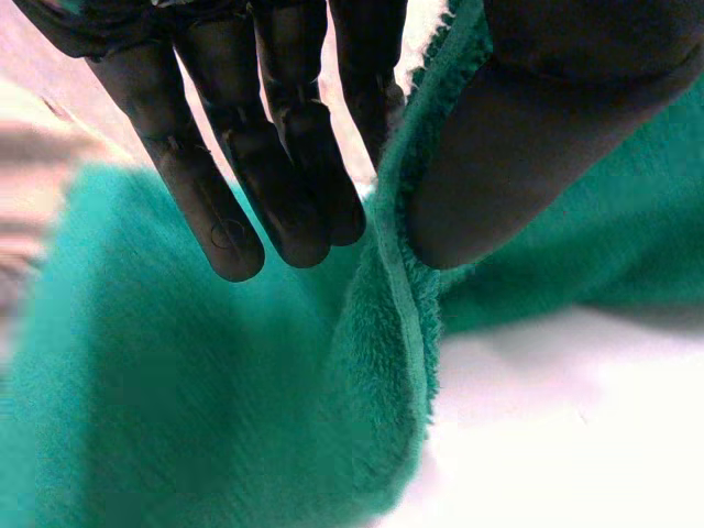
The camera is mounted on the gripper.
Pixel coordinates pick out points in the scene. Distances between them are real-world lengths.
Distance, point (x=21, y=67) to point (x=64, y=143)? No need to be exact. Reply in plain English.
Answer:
Just about 34 cm.
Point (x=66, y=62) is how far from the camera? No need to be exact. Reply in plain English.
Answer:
The camera is 52 cm from point (x=66, y=62).
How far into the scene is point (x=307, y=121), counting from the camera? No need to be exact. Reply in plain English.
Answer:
Roughly 13 cm.
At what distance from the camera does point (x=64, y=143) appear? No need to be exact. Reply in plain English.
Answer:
28 cm, roughly.
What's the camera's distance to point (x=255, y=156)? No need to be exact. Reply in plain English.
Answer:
Estimated at 13 cm.
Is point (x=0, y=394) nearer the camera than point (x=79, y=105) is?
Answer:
Yes.
